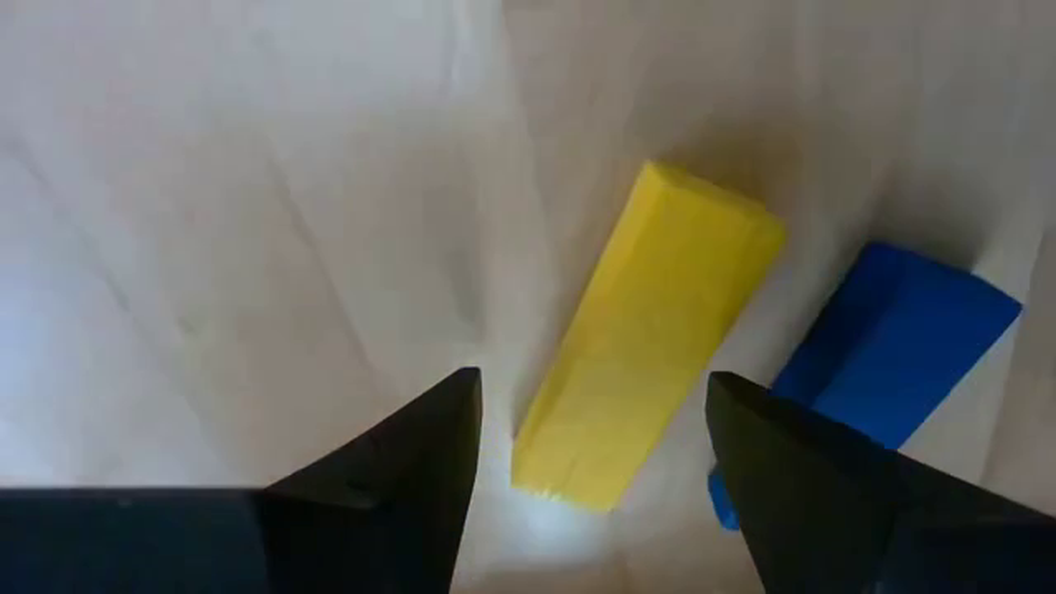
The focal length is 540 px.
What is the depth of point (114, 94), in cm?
9.8
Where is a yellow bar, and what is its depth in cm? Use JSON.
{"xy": [698, 238], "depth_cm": 9.2}
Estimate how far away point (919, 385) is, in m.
0.106
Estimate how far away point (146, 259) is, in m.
0.115
